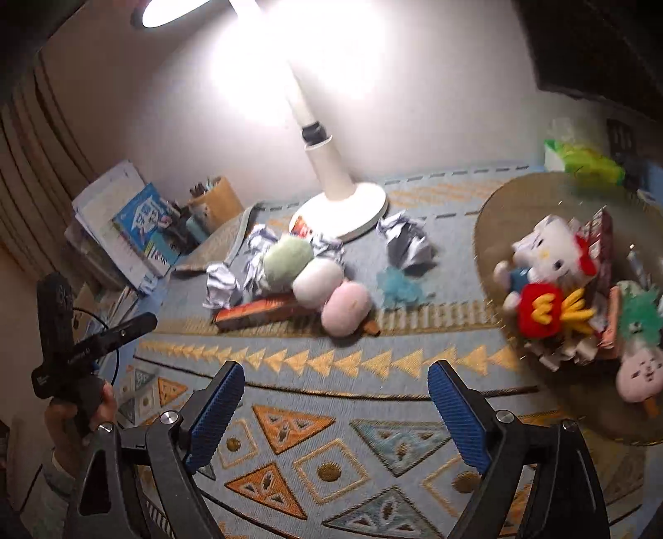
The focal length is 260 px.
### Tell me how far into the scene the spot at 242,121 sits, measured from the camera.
347 millimetres

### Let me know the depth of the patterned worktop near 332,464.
161 millimetres

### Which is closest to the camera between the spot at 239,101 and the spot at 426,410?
The spot at 426,410

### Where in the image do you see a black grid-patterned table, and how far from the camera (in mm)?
Not in the image

